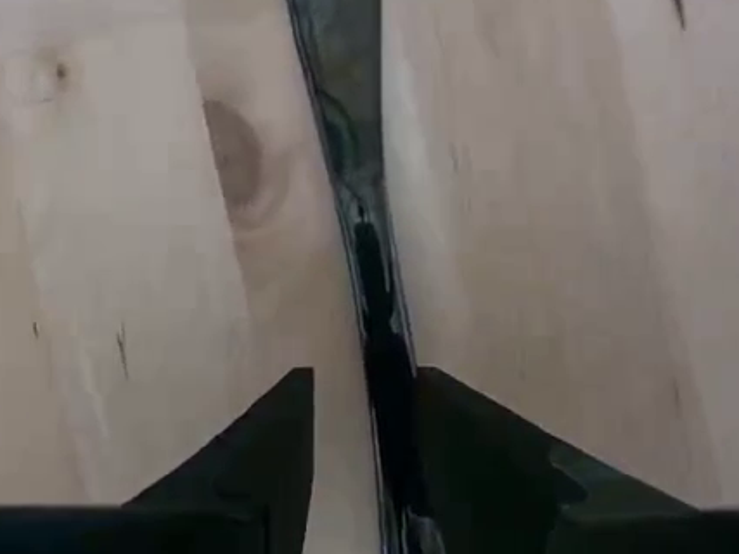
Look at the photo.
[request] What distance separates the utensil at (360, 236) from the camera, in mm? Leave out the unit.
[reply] 118
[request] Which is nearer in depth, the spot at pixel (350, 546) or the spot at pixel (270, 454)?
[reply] spot at pixel (270, 454)
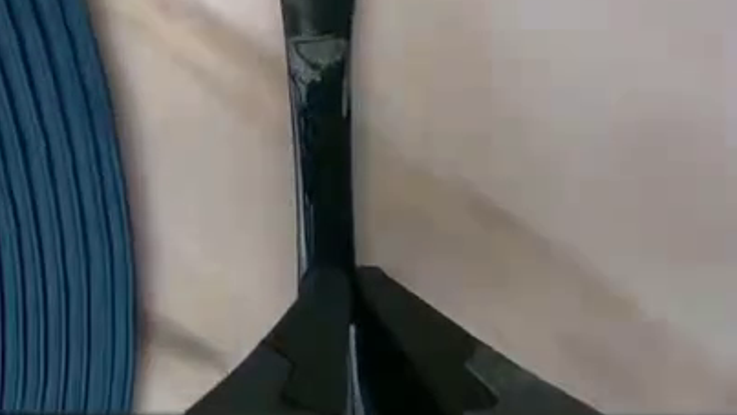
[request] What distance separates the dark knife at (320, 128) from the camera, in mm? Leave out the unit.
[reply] 103
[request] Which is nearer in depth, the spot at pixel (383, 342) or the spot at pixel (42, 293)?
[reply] spot at pixel (383, 342)
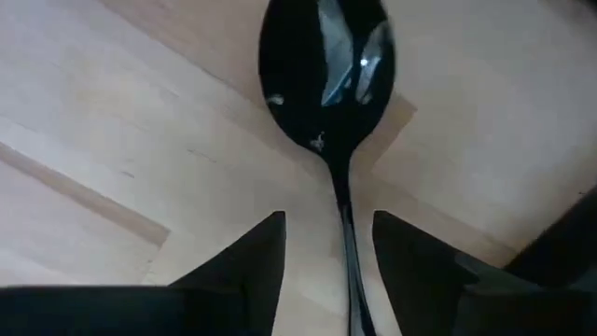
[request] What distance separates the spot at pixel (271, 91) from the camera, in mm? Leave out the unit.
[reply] 94
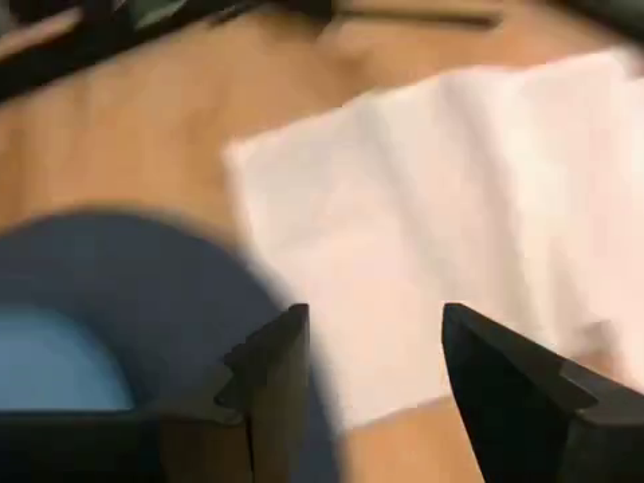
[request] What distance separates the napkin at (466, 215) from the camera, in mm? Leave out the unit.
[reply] 267
